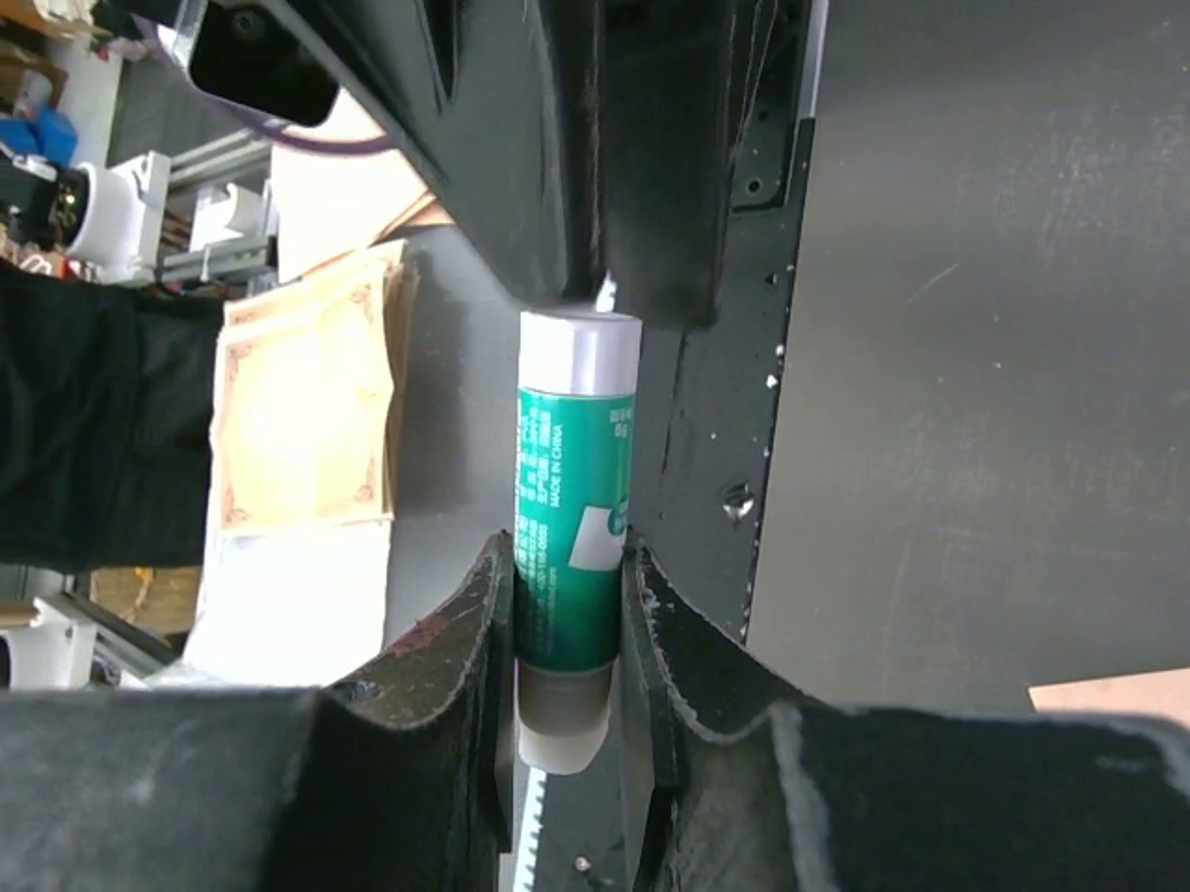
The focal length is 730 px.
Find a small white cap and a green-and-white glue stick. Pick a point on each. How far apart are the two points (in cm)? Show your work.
Small white cap: at (564, 707), depth ≈ 12.4 cm
Green-and-white glue stick: at (581, 354), depth ≈ 11.0 cm
Gap across the image ≈ 5.8 cm
Depth gap = 12.4 - 11.0 = 1.4 cm
Total distance = √(gap across the image² + depth gap²) = √(5.8² + 1.4²) = 6.0 cm
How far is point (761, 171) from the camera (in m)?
0.394
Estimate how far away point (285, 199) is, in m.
0.659
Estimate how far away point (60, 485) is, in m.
0.797
